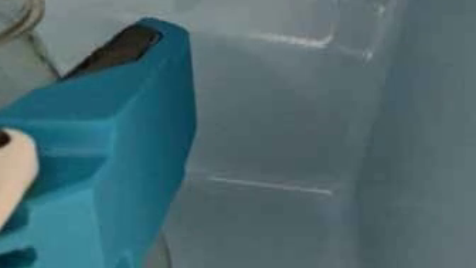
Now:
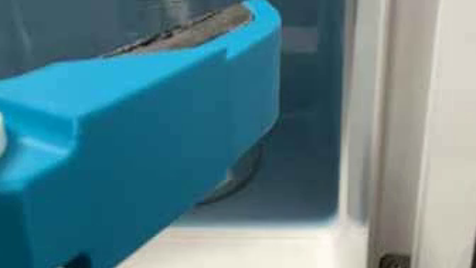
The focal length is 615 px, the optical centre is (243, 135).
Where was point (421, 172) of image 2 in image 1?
out of view
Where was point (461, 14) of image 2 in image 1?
out of view
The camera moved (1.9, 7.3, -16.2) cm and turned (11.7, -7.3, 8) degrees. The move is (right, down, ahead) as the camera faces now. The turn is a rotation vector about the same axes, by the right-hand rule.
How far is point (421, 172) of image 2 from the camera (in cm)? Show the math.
Match in image 1: out of view, so can't triangulate
Depth by eye ≈ 19.0 cm
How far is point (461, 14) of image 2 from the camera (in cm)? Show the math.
Match in image 1: out of view, so can't triangulate
Depth by eye ≈ 16.1 cm
